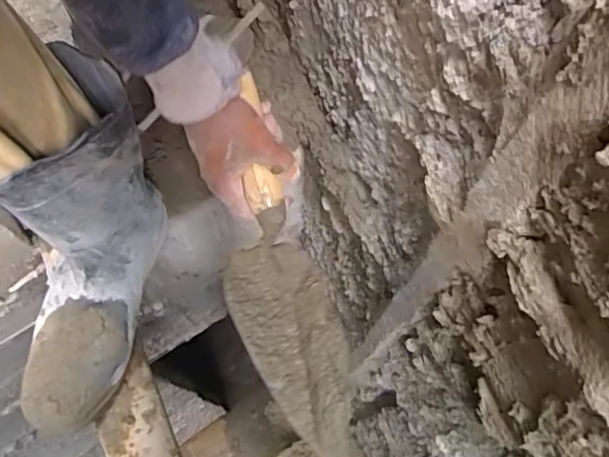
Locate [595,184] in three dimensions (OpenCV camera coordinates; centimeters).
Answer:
(15.1, -2.3, 29.5)

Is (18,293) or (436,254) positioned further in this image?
(18,293)

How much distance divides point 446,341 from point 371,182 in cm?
19.9

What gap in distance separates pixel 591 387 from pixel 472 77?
0.222 meters

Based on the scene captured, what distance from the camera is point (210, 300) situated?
1291 mm

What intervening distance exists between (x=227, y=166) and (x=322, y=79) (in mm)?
271

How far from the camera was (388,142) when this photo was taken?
0.571 meters

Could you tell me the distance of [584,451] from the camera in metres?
0.449

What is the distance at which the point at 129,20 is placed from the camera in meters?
0.365

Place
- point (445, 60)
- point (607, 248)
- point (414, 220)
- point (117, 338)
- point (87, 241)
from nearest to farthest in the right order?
1. point (607, 248)
2. point (445, 60)
3. point (87, 241)
4. point (117, 338)
5. point (414, 220)

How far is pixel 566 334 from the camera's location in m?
0.395

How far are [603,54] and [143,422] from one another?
49.6 cm

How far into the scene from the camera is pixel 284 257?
0.496m

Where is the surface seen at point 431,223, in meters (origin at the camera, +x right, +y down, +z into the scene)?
(0.116, -0.005, 0.519)

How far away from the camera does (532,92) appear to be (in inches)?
12.35

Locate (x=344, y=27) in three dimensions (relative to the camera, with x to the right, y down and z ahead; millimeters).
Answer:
(39, -197, 548)

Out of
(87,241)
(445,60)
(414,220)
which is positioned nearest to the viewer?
(445,60)

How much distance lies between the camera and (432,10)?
386 mm

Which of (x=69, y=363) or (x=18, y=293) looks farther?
(x=18, y=293)

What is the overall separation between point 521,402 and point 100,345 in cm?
38.8

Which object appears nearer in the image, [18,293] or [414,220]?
[414,220]

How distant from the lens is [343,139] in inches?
27.60
